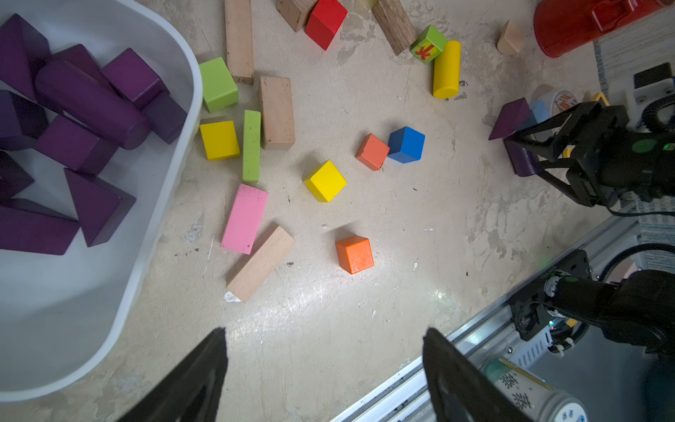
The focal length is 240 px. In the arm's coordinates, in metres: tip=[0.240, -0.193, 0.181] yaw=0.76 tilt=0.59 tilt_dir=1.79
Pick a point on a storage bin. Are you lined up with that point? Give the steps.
Storage bin: at (194, 92)
Where the gripper would land: (277, 263)
Offset right in the image ≈ -0.066 m
Offset up in the image ≈ 0.128 m
Image right, in the arm's axes = (cos(yaw), sin(yaw)) = (cos(0.76), sin(0.76)) = (0.725, 0.689)
Image up, in the arm's axes = (-sin(yaw), cos(yaw)) = (-0.689, 0.725)
Move = offset right * image right + offset up * image up = -0.066 * (0.725, 0.689) + 0.128 * (-0.689, 0.725) = (-0.136, 0.047) m
Target = tip + move = (0.240, -0.193) + (-0.136, 0.047) = (0.104, -0.146) m
Length of the move = sqrt((-0.136)^2 + 0.047^2) = 0.144 m
Lined up (within 0.02 m)? 0.144 >= 0.02, so no
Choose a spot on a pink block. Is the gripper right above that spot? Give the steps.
Pink block: at (243, 218)
Where the gripper would land: (277, 263)
Offset right in the image ≈ -0.032 m
Offset up in the image ≈ 0.043 m
Image right, in the arm's axes = (cos(yaw), sin(yaw)) = (cos(0.76), sin(0.76)) = (0.725, 0.689)
Image up, in the arm's axes = (-sin(yaw), cos(yaw)) = (-0.689, 0.725)
Move = offset right * image right + offset up * image up = -0.032 * (0.725, 0.689) + 0.043 * (-0.689, 0.725) = (-0.053, 0.009) m
Target = tip + move = (0.240, -0.193) + (-0.053, 0.009) = (0.187, -0.184) m
Length of the move = sqrt((-0.053)^2 + 0.009^2) = 0.054 m
Lined up (within 0.02 m)? 0.054 >= 0.02, so no
